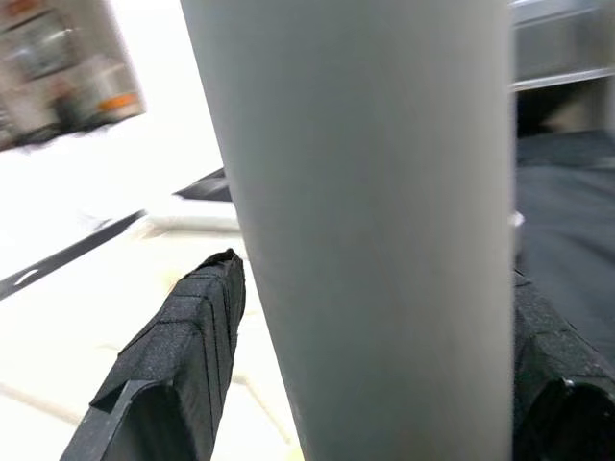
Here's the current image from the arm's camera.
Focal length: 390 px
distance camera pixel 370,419 From the viewpoint of this photo, pixel 370,419 is 0.063 m away.
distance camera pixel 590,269 From the viewpoint of this photo, pixel 590,269 is 0.387 m away.
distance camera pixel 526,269 From the viewpoint of this photo, pixel 526,269 is 0.405 m away.
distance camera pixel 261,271 From the viewpoint of this photo, pixel 261,271 is 0.065 m away.
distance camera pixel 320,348 From the viewpoint of this photo, pixel 320,348 is 0.064 m away.
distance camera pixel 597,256 From the viewpoint of this photo, pixel 597,256 is 0.405 m away.
